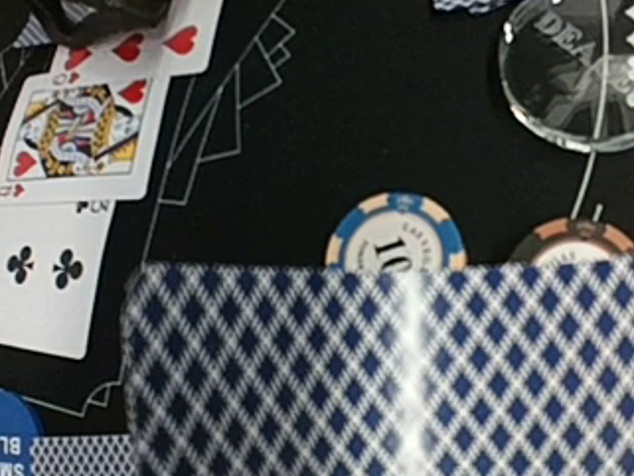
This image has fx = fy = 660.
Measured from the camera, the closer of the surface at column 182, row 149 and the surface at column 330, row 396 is the surface at column 330, row 396.
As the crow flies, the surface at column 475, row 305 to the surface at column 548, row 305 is 0.8 cm.
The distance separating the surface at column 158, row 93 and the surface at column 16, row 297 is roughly 9.7 cm.
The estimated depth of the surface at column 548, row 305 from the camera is 6.3 cm.
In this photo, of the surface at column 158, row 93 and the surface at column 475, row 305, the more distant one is the surface at column 158, row 93.
